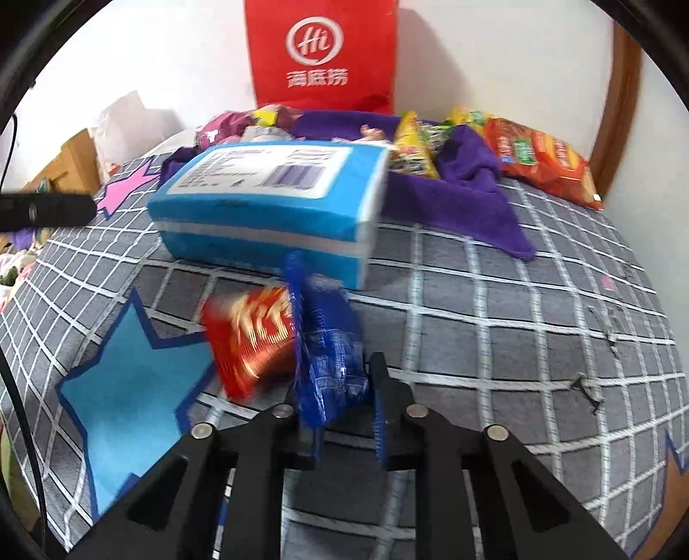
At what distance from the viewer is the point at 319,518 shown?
3.01 inches

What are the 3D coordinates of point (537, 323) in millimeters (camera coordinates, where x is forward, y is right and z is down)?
(138, 121, 20)

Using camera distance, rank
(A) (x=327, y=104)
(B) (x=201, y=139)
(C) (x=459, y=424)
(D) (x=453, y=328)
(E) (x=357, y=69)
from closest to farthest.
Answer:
1. (C) (x=459, y=424)
2. (D) (x=453, y=328)
3. (B) (x=201, y=139)
4. (E) (x=357, y=69)
5. (A) (x=327, y=104)

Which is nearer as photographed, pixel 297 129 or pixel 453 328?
pixel 453 328

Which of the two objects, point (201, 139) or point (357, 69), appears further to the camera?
point (357, 69)

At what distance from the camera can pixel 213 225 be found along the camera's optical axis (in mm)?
139

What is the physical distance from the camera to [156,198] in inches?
5.37

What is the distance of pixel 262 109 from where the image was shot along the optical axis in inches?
10.07

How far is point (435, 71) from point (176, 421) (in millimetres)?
573

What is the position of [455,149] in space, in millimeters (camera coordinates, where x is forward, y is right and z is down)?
(267, 127, -172)

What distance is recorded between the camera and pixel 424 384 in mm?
118

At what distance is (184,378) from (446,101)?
1.806ft

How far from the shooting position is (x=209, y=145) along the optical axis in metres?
0.227

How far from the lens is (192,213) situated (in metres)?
0.135

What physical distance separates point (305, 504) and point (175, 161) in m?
0.321

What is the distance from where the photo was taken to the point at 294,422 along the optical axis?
7.5 centimetres

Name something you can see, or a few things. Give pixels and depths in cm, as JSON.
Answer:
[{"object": "red packet", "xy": [254, 340], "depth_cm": 10.8}, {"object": "blue box", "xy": [267, 207], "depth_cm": 12.2}, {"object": "orange bag", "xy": [543, 160], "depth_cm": 24.3}, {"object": "small blue packet", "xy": [332, 345], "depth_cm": 9.3}, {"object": "bed", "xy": [517, 323], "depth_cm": 13.9}]

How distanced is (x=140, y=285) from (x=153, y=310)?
3.6cm
